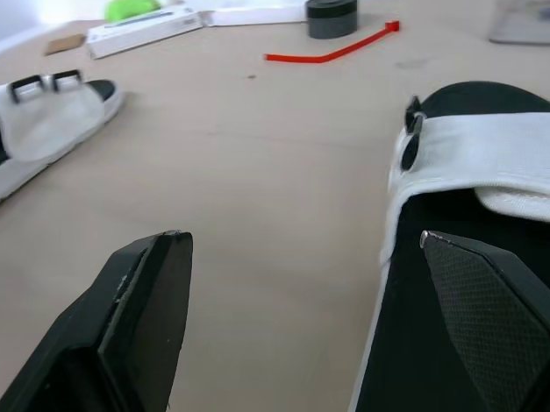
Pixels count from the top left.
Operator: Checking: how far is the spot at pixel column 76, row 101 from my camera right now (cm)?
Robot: 32.6 cm
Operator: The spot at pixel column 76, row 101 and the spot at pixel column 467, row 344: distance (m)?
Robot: 0.364 m
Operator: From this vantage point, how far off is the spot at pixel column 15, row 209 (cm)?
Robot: 27.5 cm
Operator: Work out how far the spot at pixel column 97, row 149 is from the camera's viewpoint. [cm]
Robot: 32.8 cm
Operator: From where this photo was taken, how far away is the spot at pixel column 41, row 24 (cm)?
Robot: 79.1 cm
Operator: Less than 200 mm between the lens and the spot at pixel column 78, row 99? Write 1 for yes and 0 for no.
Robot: 0
